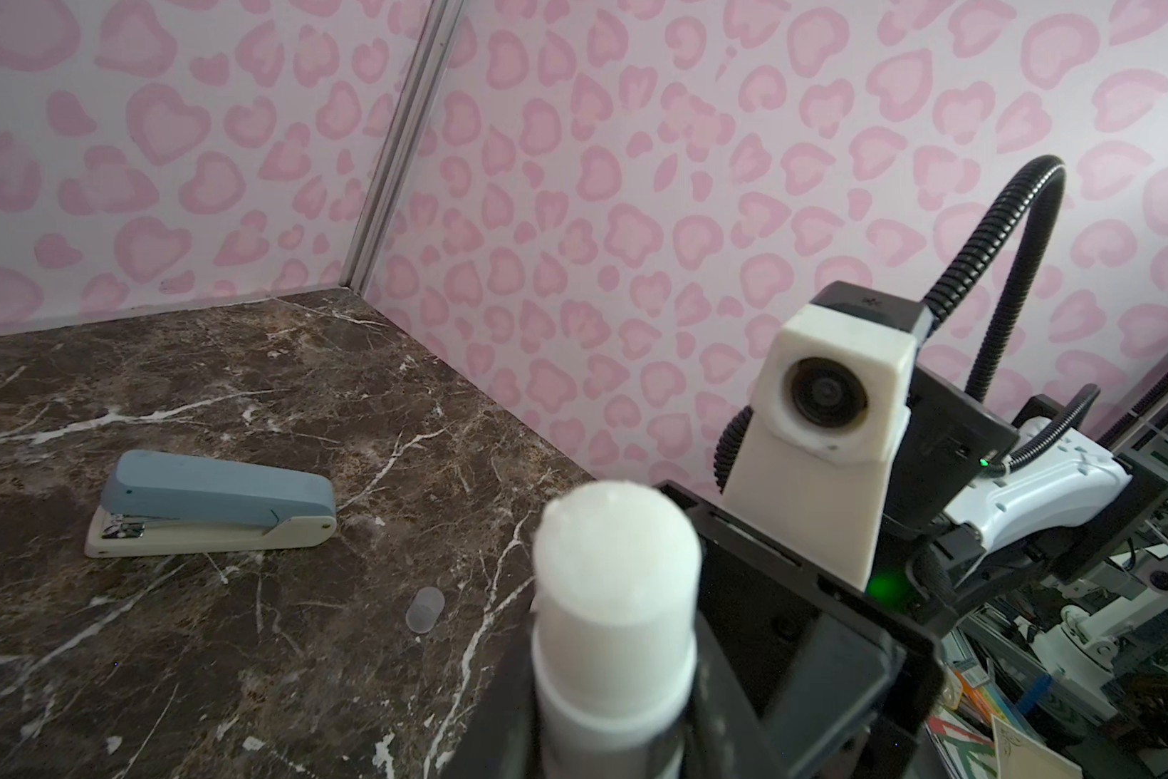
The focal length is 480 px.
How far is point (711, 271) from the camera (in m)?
0.686
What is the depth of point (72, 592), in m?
0.312
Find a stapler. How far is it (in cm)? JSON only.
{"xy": [179, 502], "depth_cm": 33.9}
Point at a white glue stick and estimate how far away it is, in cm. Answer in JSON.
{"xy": [615, 547], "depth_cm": 6.7}
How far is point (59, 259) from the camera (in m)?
0.456
